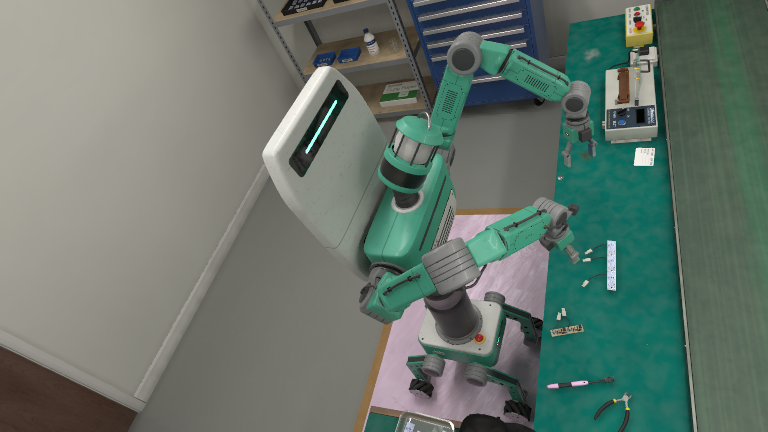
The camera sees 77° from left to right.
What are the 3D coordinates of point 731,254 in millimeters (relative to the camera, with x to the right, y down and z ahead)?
(1003, 111, 1404)

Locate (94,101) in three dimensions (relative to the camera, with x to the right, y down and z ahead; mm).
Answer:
(-1547, -612, 2600)

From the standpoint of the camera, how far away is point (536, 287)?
95.16 inches

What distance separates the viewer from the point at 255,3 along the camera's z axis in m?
3.68

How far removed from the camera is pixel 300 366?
2623mm

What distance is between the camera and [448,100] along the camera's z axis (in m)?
1.49

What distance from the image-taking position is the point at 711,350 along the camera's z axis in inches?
49.87

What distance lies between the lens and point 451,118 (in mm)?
1524

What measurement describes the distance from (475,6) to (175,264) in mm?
2367

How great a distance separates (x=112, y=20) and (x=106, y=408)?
83.85 inches

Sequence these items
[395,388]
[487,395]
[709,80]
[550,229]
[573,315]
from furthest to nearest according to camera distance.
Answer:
[395,388] → [487,395] → [709,80] → [573,315] → [550,229]

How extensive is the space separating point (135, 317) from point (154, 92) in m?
1.34

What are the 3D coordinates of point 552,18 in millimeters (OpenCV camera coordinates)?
(1095, -1284, 3163)

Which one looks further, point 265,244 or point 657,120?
point 265,244

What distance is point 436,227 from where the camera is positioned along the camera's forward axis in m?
1.46

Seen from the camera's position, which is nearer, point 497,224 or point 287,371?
point 497,224

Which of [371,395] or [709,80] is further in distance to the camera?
[371,395]

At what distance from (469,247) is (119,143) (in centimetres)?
241.9

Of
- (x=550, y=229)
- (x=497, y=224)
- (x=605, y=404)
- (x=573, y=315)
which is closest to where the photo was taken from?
(x=497, y=224)

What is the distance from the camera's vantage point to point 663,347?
4.391 ft

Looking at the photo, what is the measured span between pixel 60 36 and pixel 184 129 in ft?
2.76

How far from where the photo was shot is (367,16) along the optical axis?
3515 mm

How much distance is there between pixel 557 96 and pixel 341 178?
2.146ft
